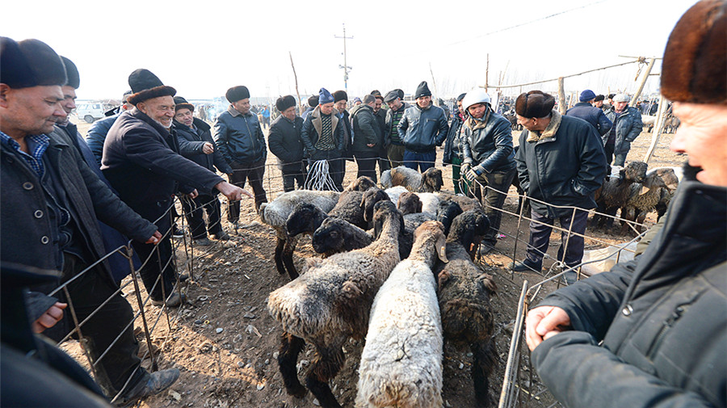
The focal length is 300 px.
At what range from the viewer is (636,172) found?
607cm

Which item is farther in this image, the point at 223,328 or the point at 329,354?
the point at 223,328

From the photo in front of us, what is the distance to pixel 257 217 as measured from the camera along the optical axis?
6902 mm

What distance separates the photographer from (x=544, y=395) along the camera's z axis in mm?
2848

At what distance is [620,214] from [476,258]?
431 centimetres

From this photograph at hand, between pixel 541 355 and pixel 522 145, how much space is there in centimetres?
394

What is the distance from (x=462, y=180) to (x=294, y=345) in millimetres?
5012

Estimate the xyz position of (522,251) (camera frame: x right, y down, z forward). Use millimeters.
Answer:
(2923, 878, 5613)

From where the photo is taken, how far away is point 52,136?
7.54ft

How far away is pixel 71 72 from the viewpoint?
3283 mm

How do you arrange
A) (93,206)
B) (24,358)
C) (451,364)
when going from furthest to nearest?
(451,364) → (93,206) → (24,358)

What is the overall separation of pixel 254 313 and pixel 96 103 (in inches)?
1868

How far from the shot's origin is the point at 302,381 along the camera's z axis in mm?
3037

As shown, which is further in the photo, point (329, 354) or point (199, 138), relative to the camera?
point (199, 138)

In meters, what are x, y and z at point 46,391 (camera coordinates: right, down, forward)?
(-0.55, 0.32, 0.53)

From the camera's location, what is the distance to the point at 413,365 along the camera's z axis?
1997 millimetres

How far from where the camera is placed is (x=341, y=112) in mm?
7777

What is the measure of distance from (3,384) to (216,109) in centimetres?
5177

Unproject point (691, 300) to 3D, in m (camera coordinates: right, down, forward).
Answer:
(0.97, 0.28, 0.90)

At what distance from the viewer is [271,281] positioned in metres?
4.60

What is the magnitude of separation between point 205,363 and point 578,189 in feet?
15.8

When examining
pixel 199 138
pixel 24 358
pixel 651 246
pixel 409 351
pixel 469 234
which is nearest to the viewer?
pixel 24 358

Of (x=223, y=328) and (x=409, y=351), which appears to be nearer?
(x=409, y=351)
